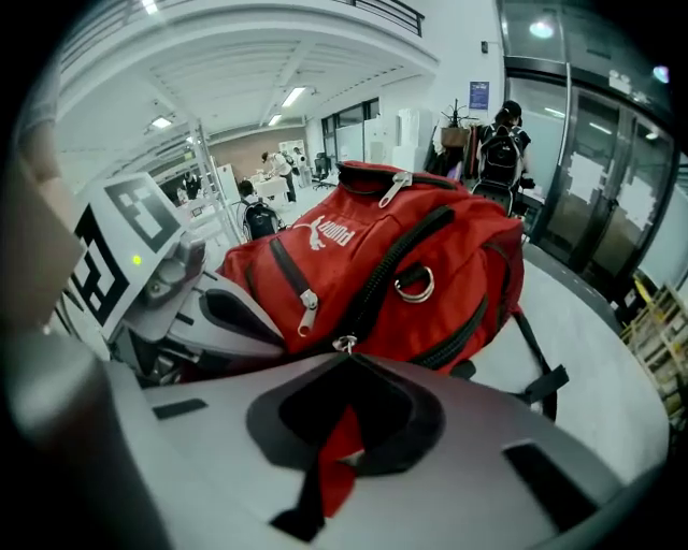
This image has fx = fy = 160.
Q: the depth at pixel (325, 158) in m? Tell me briefly.
A: That's 4.517 m.
Q: What's the length of the vector from pixel (325, 158) to pixel (290, 312) in m? Tell me briefly.
A: Estimated: 5.797 m.
Q: What is the distance between the camera and pixel (301, 315) in m? Tell me briefly.
A: 0.152 m.
Q: distance from camera to pixel (286, 305) in m? Tell me briefly.
A: It's about 0.161 m away.
